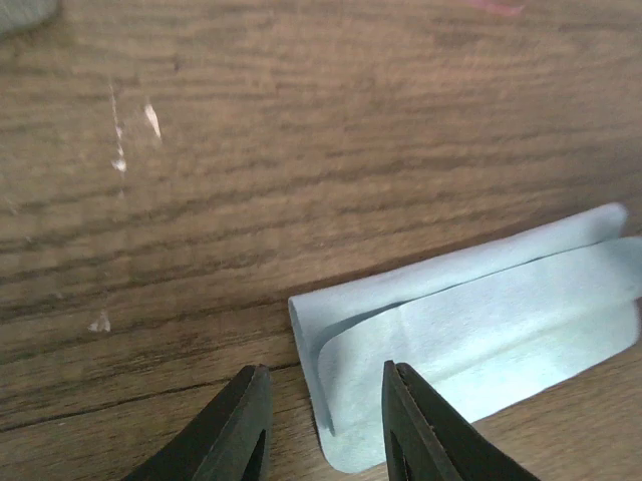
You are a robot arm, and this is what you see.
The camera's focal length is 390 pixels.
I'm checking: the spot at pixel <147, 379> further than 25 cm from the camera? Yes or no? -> No
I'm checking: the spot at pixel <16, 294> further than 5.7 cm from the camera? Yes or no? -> Yes
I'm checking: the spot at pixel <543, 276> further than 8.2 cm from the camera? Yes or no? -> Yes
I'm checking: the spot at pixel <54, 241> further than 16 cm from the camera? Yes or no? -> No
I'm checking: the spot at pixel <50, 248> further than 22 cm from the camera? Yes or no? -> No
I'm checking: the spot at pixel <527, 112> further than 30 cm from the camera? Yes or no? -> No
